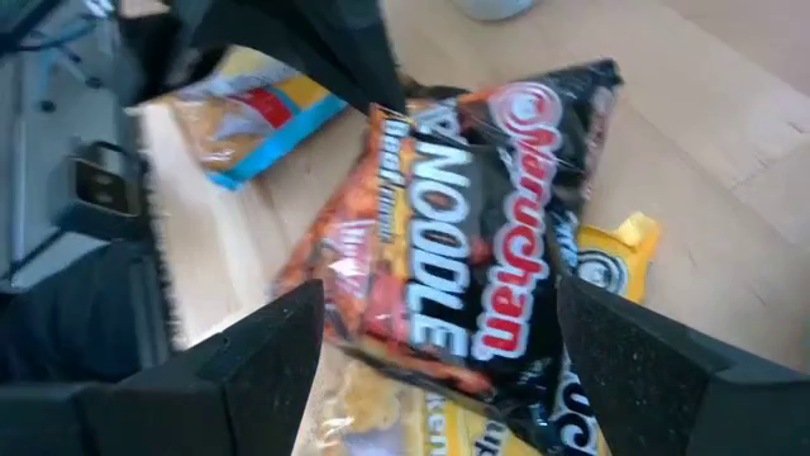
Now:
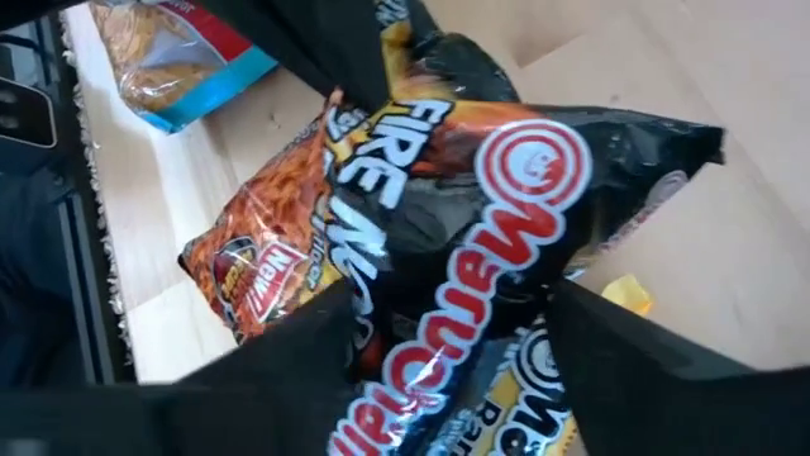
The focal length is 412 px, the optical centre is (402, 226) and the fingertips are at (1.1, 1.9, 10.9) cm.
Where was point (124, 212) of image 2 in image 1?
[188, 265]
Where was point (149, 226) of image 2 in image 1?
[209, 275]
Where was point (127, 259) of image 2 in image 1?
[189, 303]
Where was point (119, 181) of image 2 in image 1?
[184, 240]
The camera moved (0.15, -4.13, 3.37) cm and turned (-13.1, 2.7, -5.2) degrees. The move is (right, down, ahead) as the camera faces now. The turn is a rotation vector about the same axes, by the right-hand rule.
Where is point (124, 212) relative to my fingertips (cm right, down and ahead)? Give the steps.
Same point in image 1: (188, 265)
Lens distortion: small
Corrected for the turn = (188, 265) rotated by (13.1, -2.7, 5.2) degrees = (162, 149)
Shift in y = 149 - 212 = -63 px
Pixels from centre = 149 - 226 = -77 px
Depth = (focal length · move down - pixels from centre · move ahead) / shift = (412 · (-4.13) - (-77) · 3.37) / (-63) = (-1701.56 - (-259.49)) / (-63) = -1442.07 / (-63) = 22.9 cm
Right of the camera ≈ -15.7 cm
Down from the camera ≈ -0.8 cm
Offset = (right, down, depth) - fingertips = (-15.7, -0.8, 22.9) - (1.1, 1.9, 10.9) = (-16.8, -2.7, 12.0) cm
Would the fingertips close on that exact spot? no
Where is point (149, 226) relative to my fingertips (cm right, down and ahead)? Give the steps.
Same point in image 1: (209, 275)
Lens distortion: small
Corrected for the turn = (209, 275) rotated by (13.1, -2.7, 5.2) degrees = (184, 161)
Shift in y = 161 - 226 = -65 px
Pixels from centre = 161 - 226 = -65 px
Depth = (focal length · move down - pixels from centre · move ahead) / shift = (412 · (-4.13) - (-65) · 3.37) / (-65) = (-1701.56 - (-219.05)) / (-65) = -1482.51 / (-65) = 22.8 cm
Right of the camera = (x - centre x) · depth / focal length = (149 - 402) · 22.8 / 412 = -14.0 cm
Down from the camera = (y - centre y) · depth / focal length = (226 - 226) · 22.8 / 412 = 0.0 cm
Offset = (right, down, depth) - fingertips = (-14.0, 0.0, 22.8) - (1.1, 1.9, 10.9) = (-15.1, -1.9, 11.9) cm
Would the fingertips close on that exact spot? no
